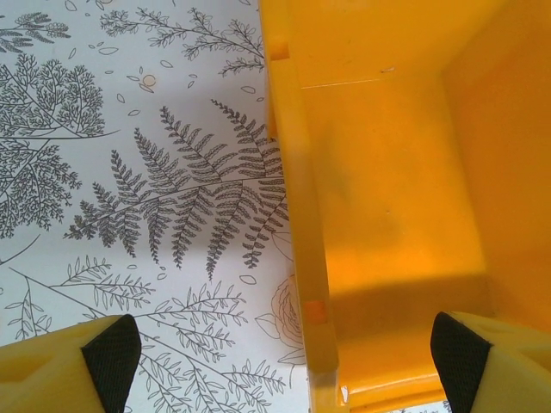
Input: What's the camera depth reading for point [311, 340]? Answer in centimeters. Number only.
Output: 10.5
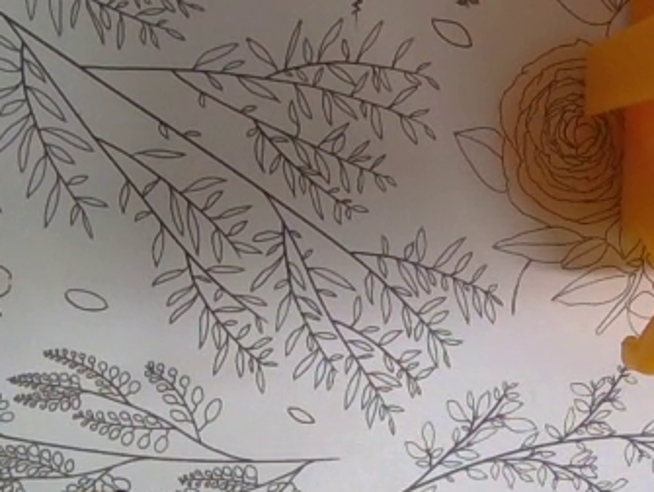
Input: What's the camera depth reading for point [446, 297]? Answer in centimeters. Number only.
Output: 15.8
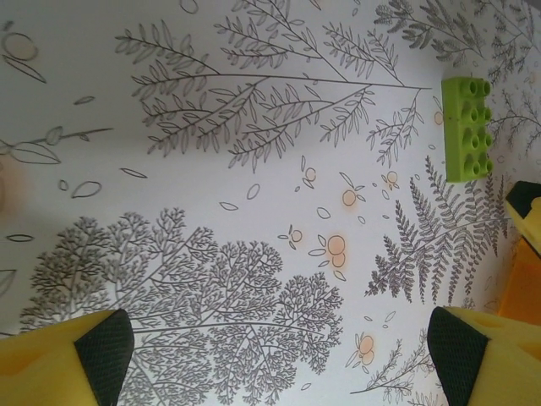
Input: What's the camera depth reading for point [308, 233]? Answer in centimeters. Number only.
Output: 15.1
